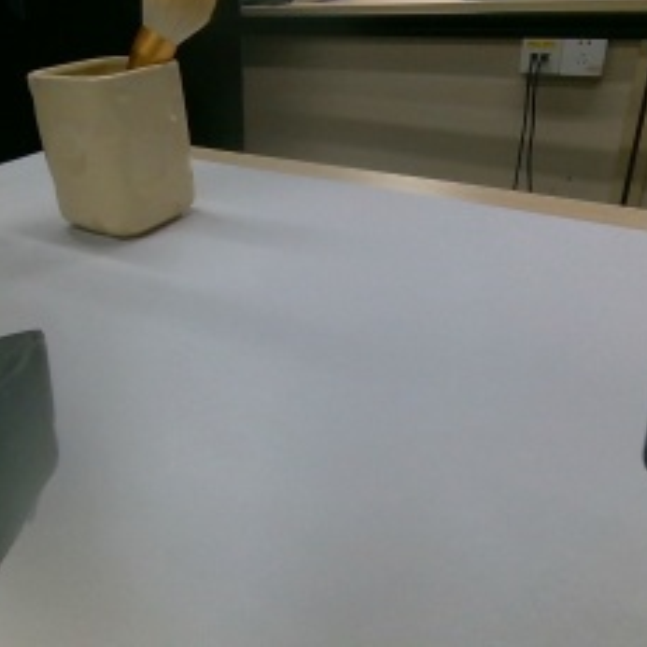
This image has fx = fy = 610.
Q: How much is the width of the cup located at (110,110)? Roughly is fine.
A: 0.09 m
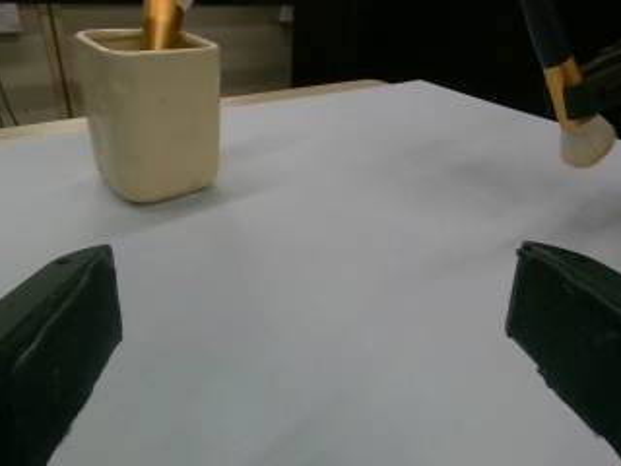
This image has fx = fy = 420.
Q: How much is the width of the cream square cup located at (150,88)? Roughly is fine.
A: 0.09 m
